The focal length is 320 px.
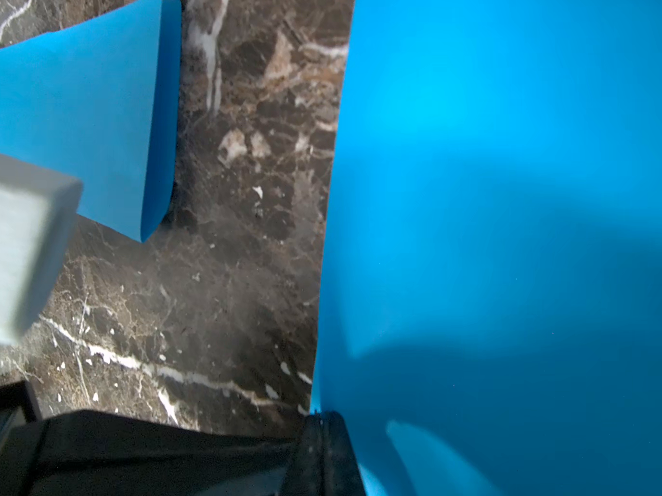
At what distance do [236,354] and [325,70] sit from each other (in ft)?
0.356

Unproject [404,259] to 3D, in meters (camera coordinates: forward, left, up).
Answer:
(0.094, -0.021, -0.003)

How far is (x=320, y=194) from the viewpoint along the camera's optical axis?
109 mm

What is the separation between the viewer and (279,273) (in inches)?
4.77

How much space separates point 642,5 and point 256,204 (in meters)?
0.111

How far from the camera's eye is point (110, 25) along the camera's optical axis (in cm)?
15.7

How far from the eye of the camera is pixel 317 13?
4.07 inches

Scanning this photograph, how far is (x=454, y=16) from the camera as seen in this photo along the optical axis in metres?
0.081

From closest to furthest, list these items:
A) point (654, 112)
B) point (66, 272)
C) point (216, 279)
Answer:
point (654, 112) < point (216, 279) < point (66, 272)

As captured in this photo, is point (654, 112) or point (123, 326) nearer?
point (654, 112)

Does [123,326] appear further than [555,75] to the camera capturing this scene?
Yes

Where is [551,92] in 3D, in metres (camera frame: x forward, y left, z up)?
(0.073, -0.048, 0.032)

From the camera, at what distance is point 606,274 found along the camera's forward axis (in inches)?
2.81

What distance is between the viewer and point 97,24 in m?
0.165

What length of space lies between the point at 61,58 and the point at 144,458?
0.223 meters

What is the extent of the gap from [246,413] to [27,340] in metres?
0.273

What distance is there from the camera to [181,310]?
155 mm
